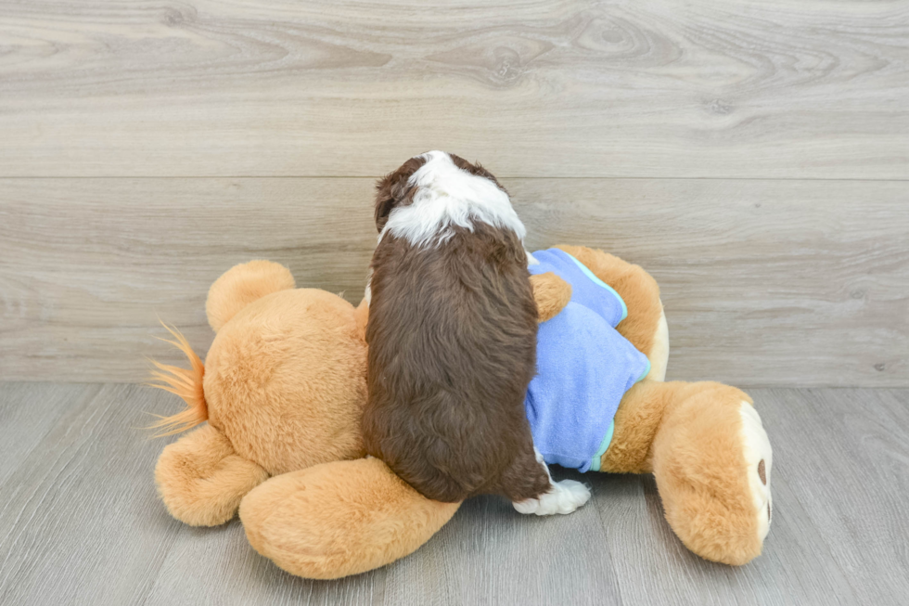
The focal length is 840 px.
Along the camera's viewing axis, the surface at (332, 380) is 69.7 centimetres out.
Along the camera's viewing axis, the puppy near (454, 341) is 62.2 centimetres out.
From the lens, the surface at (746, 465) is about 64.2 centimetres away.
The depth of the teddy bear near (354, 496) is 64.2 centimetres.
As far as I can tell, the surface at (245, 421) is 70.0 centimetres from the camera.
The surface at (32, 188) has a depth from the camera of 83.8 centimetres.
